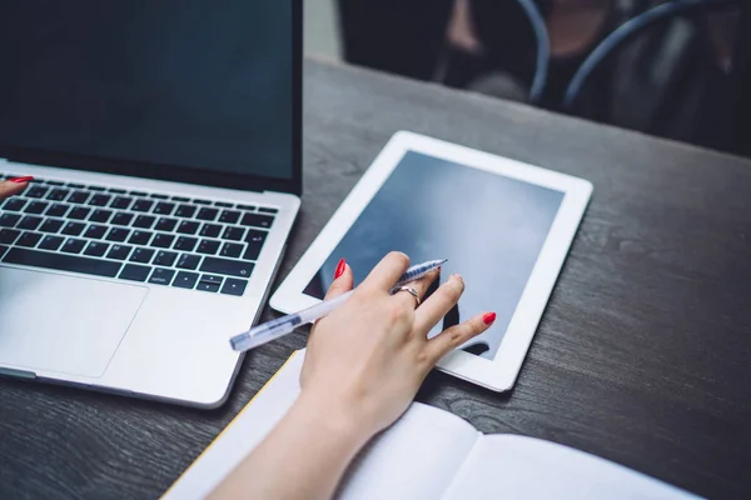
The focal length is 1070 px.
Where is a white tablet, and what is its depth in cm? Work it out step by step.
Location: (461, 230)
Edge pixels: (331, 220), (563, 260)
Size in pixels = sqrt((563 - 331)^2 + (260 - 220)^2) = 235 px
Actual size ≈ 17.7 cm
Depth = focal length * actual size / size in pixels = 1070 * 17.7 / 235 = 80.6 cm
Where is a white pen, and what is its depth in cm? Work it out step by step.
Location: (314, 313)
Edge pixels: (232, 345), (447, 260)
Size in pixels = sqrt((447 - 232)^2 + (345 - 260)^2) = 231 px
Actual size ≈ 15.3 cm
Depth = focal length * actual size / size in pixels = 1070 * 15.3 / 231 = 70.9 cm
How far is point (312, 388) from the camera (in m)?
0.659
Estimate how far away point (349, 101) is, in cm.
95.4
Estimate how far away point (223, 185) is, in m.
0.802
